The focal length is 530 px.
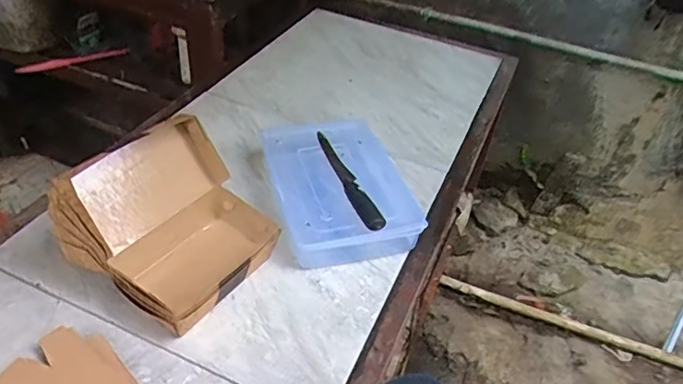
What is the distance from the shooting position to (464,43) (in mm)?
1458

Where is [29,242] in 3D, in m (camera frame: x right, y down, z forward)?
(-0.424, 0.068, 0.726)

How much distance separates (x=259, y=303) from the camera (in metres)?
0.68

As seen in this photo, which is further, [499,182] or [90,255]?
[499,182]

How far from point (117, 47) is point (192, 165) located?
3.369 ft

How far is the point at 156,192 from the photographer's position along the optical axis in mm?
674

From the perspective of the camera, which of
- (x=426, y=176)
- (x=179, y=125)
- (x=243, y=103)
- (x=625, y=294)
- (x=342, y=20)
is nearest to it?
(x=179, y=125)

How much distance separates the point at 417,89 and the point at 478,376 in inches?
28.41

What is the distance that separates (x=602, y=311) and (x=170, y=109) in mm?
1336

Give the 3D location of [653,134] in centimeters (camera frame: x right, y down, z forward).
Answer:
(89.4, -16.5, 153.1)

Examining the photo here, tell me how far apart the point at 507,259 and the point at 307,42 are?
0.92m

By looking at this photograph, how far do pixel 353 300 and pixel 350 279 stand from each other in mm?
35

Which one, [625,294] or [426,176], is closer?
[426,176]

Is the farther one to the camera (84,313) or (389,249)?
(389,249)

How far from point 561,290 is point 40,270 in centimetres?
140.8

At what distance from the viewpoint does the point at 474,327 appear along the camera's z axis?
1427mm

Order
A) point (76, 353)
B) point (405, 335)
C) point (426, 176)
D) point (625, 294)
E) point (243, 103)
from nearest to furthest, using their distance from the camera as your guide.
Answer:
point (76, 353) → point (426, 176) → point (243, 103) → point (405, 335) → point (625, 294)

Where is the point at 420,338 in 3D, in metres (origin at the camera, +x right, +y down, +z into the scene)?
(0.197, 0.364, 1.333)

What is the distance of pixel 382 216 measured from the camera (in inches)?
28.73

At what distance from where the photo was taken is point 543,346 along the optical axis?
1.43 metres

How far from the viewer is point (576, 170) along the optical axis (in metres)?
1.68

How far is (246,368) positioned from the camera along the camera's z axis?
614 millimetres

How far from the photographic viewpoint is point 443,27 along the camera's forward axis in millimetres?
1517
